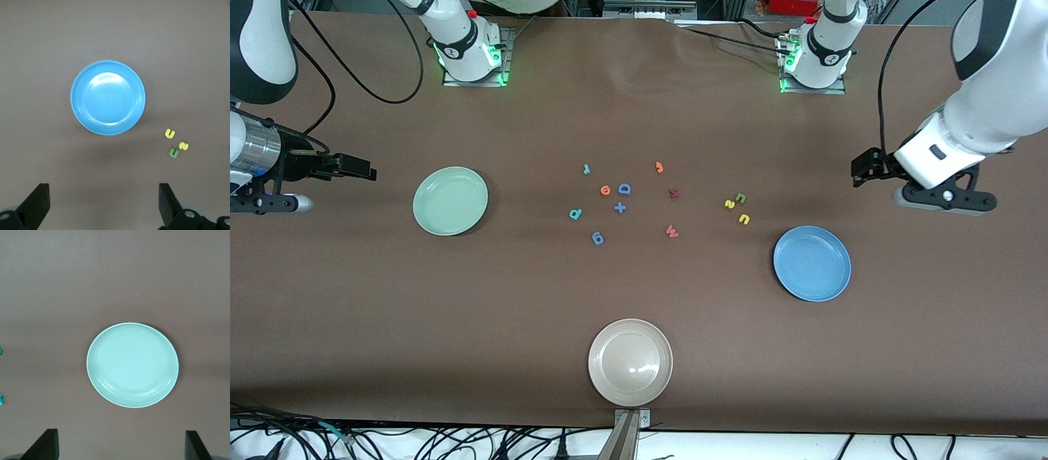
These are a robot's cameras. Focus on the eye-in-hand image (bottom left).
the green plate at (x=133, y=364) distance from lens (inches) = 19
